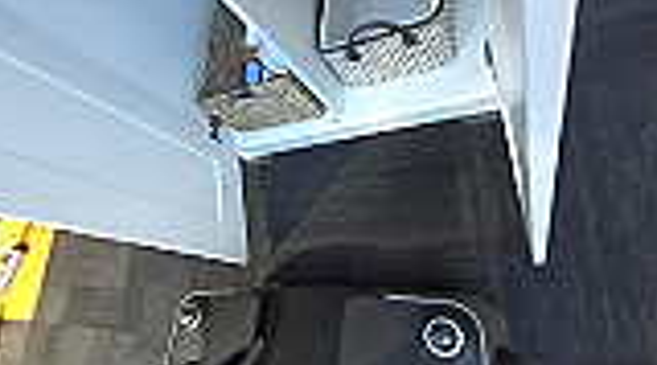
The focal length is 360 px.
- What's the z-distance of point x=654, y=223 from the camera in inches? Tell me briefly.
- The camera is separated from point x=654, y=223 by 26.8 inches.
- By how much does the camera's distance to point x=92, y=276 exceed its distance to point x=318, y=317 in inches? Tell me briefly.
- Seen from the camera, point x=92, y=276 lies further off than point x=318, y=317 by about 27.6 inches.
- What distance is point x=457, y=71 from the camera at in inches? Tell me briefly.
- The depth of point x=457, y=71 is 33.8 inches.
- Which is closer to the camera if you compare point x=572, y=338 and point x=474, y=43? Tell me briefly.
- Looking at point x=572, y=338 and point x=474, y=43, what sits nearer the lens is point x=572, y=338.
